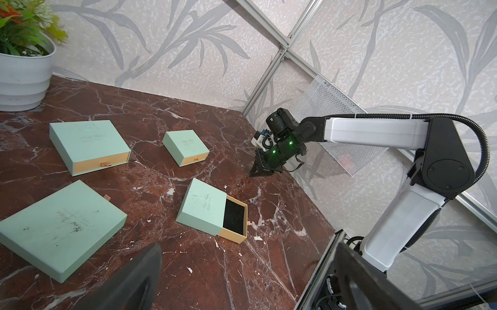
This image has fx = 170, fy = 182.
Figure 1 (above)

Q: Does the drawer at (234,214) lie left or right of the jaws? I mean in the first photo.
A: left
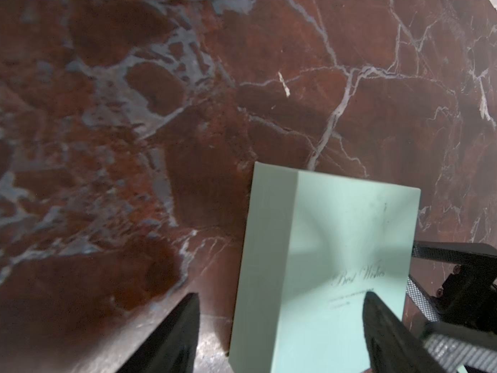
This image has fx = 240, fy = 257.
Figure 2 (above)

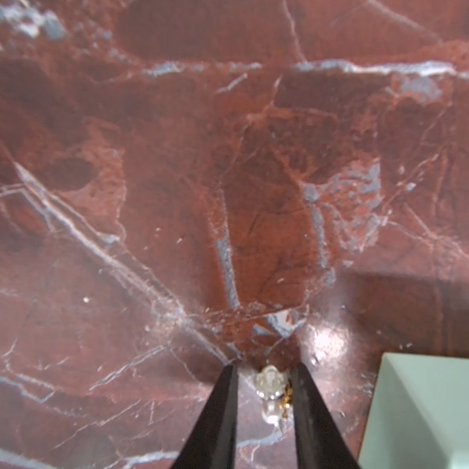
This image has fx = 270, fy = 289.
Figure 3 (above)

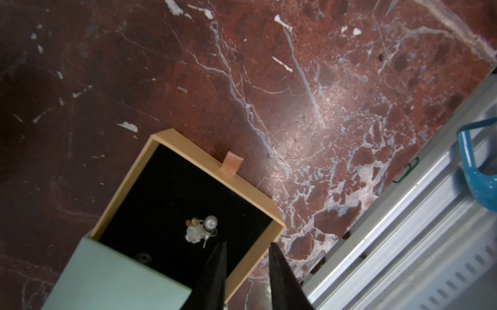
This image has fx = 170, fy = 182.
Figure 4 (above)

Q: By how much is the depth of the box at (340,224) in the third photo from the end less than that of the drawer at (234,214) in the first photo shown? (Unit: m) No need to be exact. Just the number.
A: 0.33
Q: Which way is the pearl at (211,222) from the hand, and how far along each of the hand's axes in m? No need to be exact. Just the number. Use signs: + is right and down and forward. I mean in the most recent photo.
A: -0.02, +0.00, +0.02
